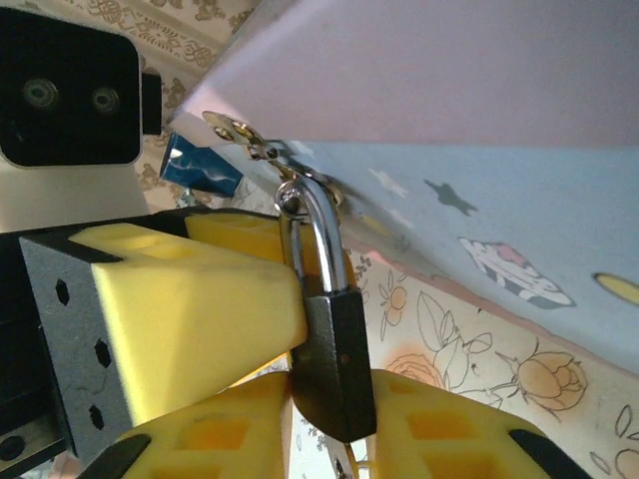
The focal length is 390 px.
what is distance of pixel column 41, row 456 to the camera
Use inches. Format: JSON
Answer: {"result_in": 4}
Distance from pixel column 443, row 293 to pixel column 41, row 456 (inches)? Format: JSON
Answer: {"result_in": 5}
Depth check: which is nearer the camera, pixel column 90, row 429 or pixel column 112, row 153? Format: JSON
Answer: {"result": "pixel column 90, row 429"}
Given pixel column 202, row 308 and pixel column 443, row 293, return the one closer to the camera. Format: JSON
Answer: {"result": "pixel column 202, row 308"}
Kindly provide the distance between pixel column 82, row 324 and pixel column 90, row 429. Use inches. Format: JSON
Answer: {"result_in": 1}
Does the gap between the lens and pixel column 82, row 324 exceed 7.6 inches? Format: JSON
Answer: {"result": false}
